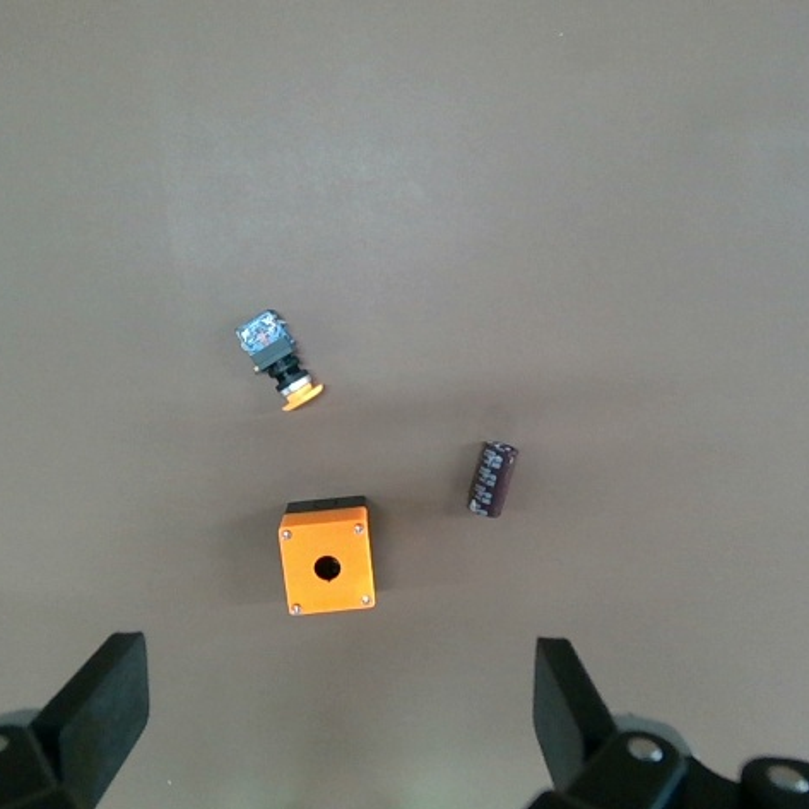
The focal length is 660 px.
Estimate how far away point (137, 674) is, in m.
0.14
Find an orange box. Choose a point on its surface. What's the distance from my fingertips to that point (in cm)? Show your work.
Where the fingertips would meet: at (347, 654), depth ≈ 16.4 cm
Orange box: at (324, 534), depth ≈ 53.5 cm
Ahead = object depth - fingertip depth = 53.5 - 16.4 = 37.1 cm
Right of the fingertips ≈ -4.3 cm
Down from the fingertips ≈ 3.8 cm
Distance = sqrt(ahead^2 + right^2 + down^2) = sqrt(37.1^2 + (-4.3)^2 + 3.8^2) = 37.5 cm
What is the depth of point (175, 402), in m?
0.57
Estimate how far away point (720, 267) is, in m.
0.56
